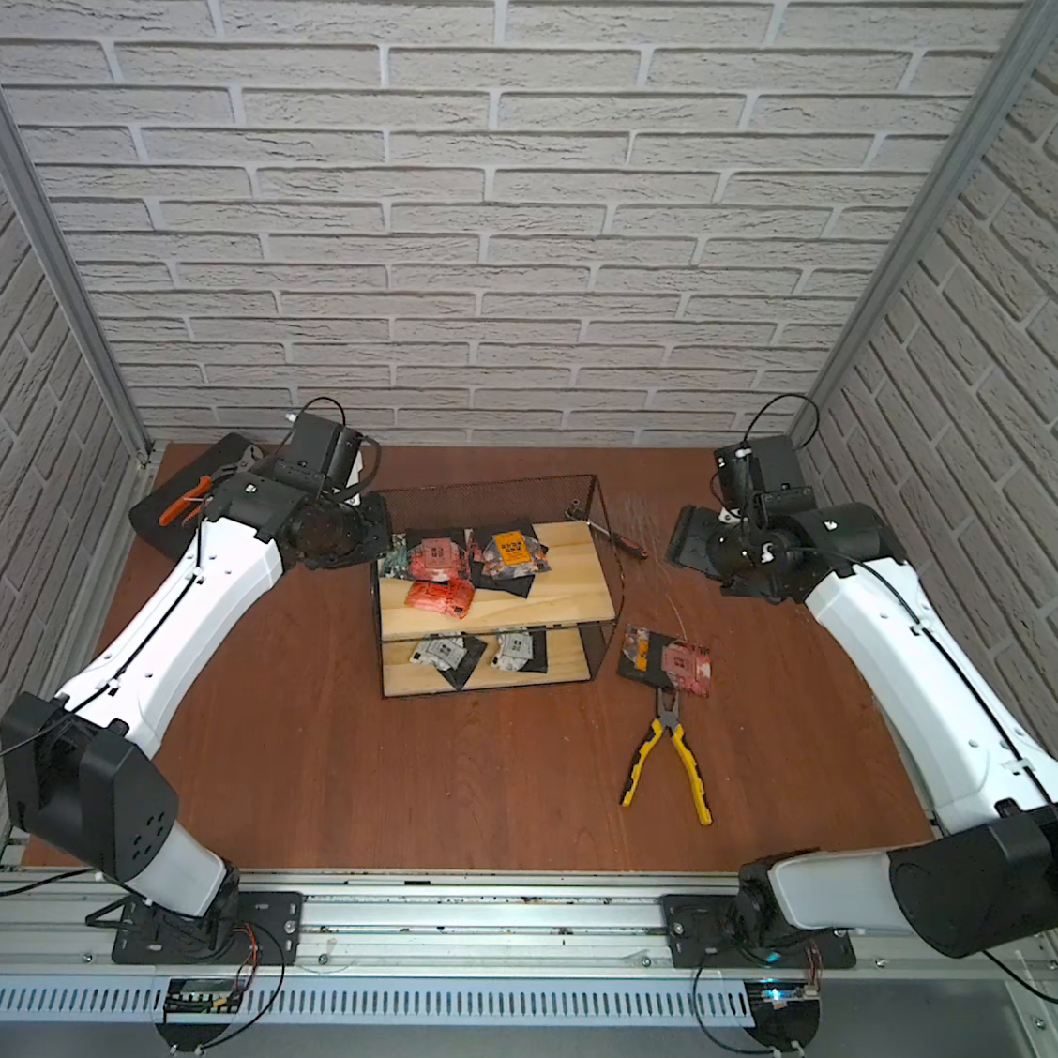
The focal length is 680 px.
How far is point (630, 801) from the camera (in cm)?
84.1
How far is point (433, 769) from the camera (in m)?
0.87
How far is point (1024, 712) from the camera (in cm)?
77.1
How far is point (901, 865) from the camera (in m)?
0.47
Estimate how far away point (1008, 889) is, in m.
0.39
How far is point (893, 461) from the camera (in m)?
0.99
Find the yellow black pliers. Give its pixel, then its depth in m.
(667, 700), 0.923 m
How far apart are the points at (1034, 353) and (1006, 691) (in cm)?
38.9
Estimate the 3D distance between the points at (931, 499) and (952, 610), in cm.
14.8
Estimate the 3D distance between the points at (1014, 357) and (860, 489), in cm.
31.5
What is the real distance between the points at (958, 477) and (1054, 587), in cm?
18.6
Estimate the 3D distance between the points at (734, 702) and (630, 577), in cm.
22.6
